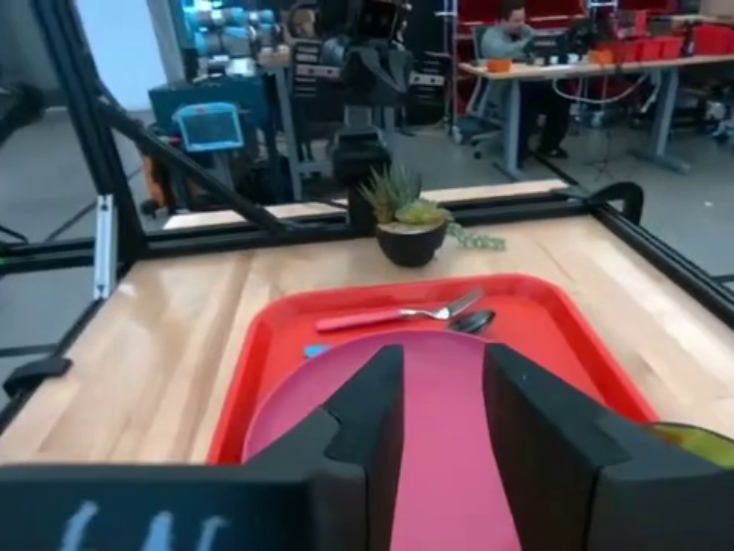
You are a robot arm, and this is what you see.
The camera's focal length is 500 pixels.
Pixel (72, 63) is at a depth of 63 centimetres.
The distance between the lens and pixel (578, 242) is 69 centimetres.
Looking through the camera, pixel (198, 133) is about 259 centimetres away.
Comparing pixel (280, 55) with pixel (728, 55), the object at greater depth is pixel (728, 55).
